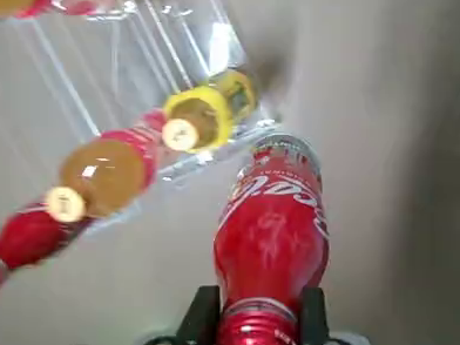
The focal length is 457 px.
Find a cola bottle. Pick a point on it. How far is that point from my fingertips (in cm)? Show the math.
Where the fingertips would meet: pixel (261, 310), depth ≈ 15.6 cm
Cola bottle: pixel (267, 244), depth ≈ 17.4 cm
Forward = object depth − fingertip depth = 17.4 − 15.6 = 1.8 cm
Right of the fingertips ≈ 0.1 cm
Down from the fingertips ≈ -1.9 cm
Total distance = √(forward² + right² + down²) = √(1.8² + 0.1² + (-1.9)²) = 2.6 cm
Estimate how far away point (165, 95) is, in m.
0.610
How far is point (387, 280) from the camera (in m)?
0.665
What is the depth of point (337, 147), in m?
0.609
